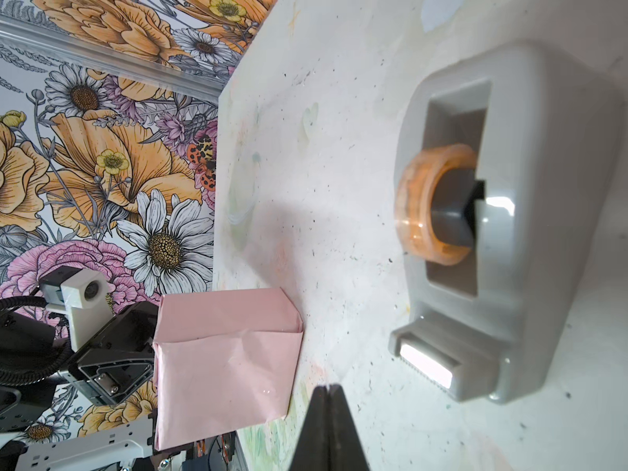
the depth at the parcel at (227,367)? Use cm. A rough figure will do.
Maybe 26cm.

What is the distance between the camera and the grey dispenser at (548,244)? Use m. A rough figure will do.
About 0.08m.

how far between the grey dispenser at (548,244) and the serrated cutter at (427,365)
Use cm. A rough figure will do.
Straight line: 6cm.

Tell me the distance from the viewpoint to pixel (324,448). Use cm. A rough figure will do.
That's 6cm.

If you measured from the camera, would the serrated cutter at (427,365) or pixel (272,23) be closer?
Closer: the serrated cutter at (427,365)

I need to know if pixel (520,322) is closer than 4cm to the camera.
no

